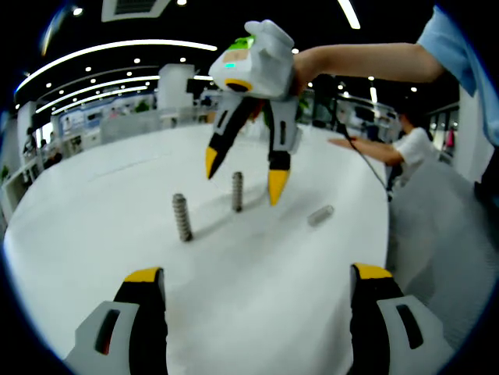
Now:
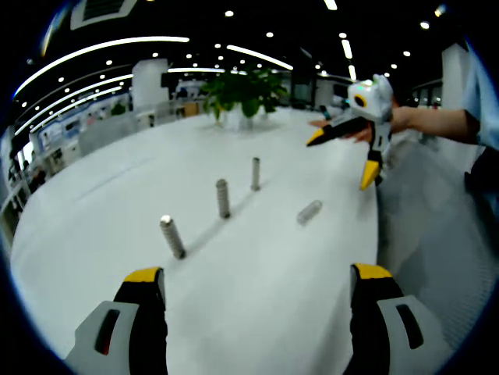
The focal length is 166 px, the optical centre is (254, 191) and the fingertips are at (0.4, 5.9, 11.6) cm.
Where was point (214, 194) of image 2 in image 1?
[228, 186]
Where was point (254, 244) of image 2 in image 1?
[263, 237]
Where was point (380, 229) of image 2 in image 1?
[389, 238]
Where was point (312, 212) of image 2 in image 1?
[323, 216]
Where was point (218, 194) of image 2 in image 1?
[233, 186]
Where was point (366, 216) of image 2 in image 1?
[376, 225]
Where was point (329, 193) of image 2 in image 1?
[342, 200]
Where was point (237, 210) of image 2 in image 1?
[249, 206]
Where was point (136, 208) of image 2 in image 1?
[149, 194]
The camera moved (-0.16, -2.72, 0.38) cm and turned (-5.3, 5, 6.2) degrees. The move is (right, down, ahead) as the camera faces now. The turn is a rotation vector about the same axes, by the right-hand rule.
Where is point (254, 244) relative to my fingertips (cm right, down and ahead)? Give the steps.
Same point in image 1: (263, 237)
Lens distortion: small
Without the rotation = (263, 237) rotated by (5.3, -5, -6.2) degrees = (252, 220)
Disparity in y = 220 - 244 = -24 px
Pixels from centre = 220 - 191 = 29 px
Depth = (focal length × move down - pixels from centre × move ahead) / disparity = (166 × (-2.72) - 29 × 0.38) / (-24) = (-451.52 - 11.02) / (-24) = -462.54 / (-24) = 19.3 cm
Right of the camera = (x - centre x) × depth / focal length = (254 - 254) × 19.3 / 166 = 0.0 cm
Down from the camera = (y - centre y) × depth / focal length = (244 - 191) × 19.3 / 166 = 6.2 cm
Offset = (right, down, depth) - fingertips = (0.0, 6.2, 19.3) - (0.4, 5.9, 11.6) = (-0.4, 0.3, 7.7) cm
Would the fingertips close on that exact spot? no
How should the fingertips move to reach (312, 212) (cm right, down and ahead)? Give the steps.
Same point in image 1: (323, 216)
Lens distortion: small
Without the rotation = (323, 216) rotated by (5.3, -5, -6.2) degrees = (308, 193)
Disparity in y = 193 - 212 = -19 px
Pixels from centre = 193 - 191 = 2 px
Depth = (focal length × move down - pixels from centre × move ahead) / disparity = (166 × (-2.72) - 2 × 0.38) / (-19) = (-451.52 - 0.76) / (-19) = -452.28 / (-19) = 23.8 cm
Right of the camera ≈ 8.7 cm
Down from the camera ≈ 3.2 cm
Offset = (right, down, depth) - fingertips = (8.7, 3.2, 23.8) - (0.4, 5.9, 11.6) = (8.3, -2.7, 12.2) cm
Would the fingertips close on that exact spot? no
